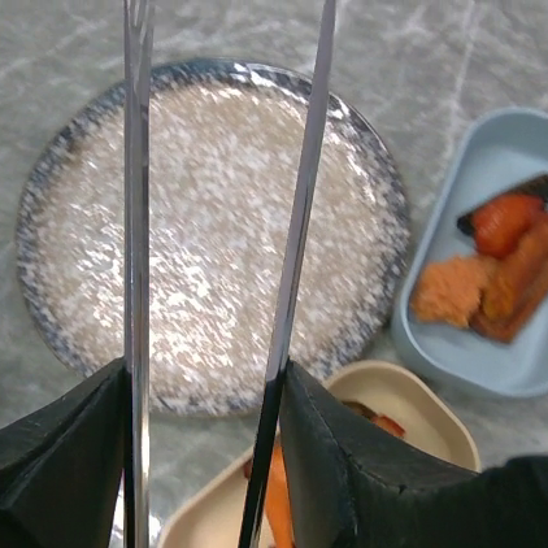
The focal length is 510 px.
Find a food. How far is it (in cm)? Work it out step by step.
Position in the image: (490, 291)
Edges: (457, 224), (545, 296)
Span in pixels = sqrt((545 - 457)^2 + (296 - 224)^2) = 114 px
Actual span: about 7.2 cm
Depth = focal length * actual span / span in pixels = 510 * 7.2 / 114 = 32.2 cm
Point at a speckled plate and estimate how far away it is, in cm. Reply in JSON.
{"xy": [227, 117], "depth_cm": 39.1}
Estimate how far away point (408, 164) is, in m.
0.379
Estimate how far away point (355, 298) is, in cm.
34.3
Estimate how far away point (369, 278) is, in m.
0.344
